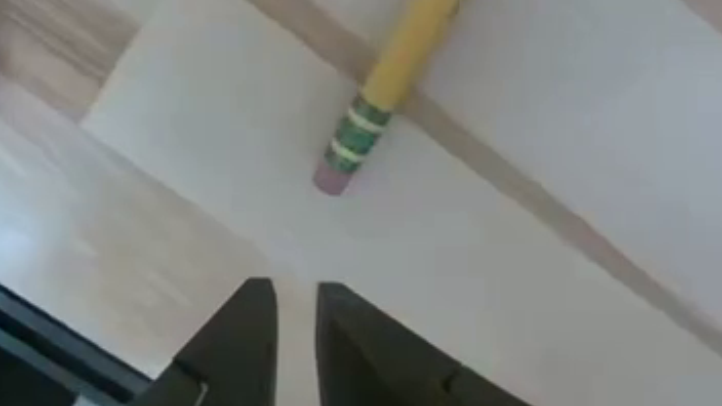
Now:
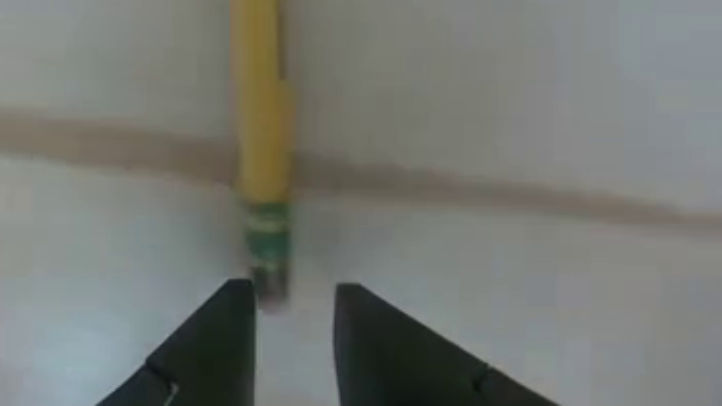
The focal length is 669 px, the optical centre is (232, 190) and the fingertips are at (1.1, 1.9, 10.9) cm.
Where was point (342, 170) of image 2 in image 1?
[438, 114]
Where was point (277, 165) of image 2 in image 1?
[399, 86]
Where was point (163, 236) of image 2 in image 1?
[279, 92]
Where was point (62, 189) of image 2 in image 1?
[225, 12]
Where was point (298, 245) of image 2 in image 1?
[376, 148]
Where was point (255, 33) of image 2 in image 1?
out of view
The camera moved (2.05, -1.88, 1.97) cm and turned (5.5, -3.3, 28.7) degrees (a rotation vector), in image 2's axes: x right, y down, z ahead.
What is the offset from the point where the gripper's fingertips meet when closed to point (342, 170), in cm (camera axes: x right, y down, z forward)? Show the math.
Same point in image 1: (438, 114)
Lens distortion: small
Without the rotation = (438, 114) rotated by (-5.5, 3.3, -28.7) degrees = (430, 76)
Disparity in y = 76 - 170 = -94 px
Pixels from centre = 76 - 190 = -114 px
Depth = (focal length * move down - pixels from centre * move ahead) / disparity = (669 * (-1.88) - (-114) * 1.97) / (-94) = (-1257.72 - (-224.58)) / (-94) = -1033.14 / (-94) = 11.0 cm
Right of the camera = (x - centre x) * depth / focal length = (342 - 232) * 11.0 / 669 = 1.8 cm
Down from the camera = (y - centre y) * depth / focal length = (170 - 190) * 11.0 / 669 = -0.3 cm
From the fingertips = (right, down, depth) - fingertips = (1.8, -0.3, 11.0) - (1.1, 1.9, 10.9) = (0.7, -2.2, 0.1) cm
Between the fingers? no
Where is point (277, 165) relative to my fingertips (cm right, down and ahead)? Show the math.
Same point in image 1: (399, 86)
Lens distortion: small
Without the rotation = (399, 86) rotated by (-5.5, 3.3, -28.7) degrees = (381, 71)
Disparity in x = 381 - 277 = 104 px
Pixels from centre = 381 - 232 = 149 px
Depth = (focal length * move right - pixels from centre * move ahead) / disparity = (669 * 2.05 - 149 * 1.97) / 104 = (1371.45 - 293.53) / 104 = 1077.92 / 104 = 10.4 cm
Right of the camera = (x - centre x) * depth / focal length = (277 - 232) * 10.4 / 669 = 0.7 cm
Down from the camera = (y - centre y) * depth / focal length = (165 - 190) * 10.4 / 669 = -0.4 cm
From the fingertips = (right, down, depth) - fingertips = (0.7, -0.4, 10.4) - (1.1, 1.9, 10.9) = (-0.4, -2.3, -0.5) cm
Between the fingers? no
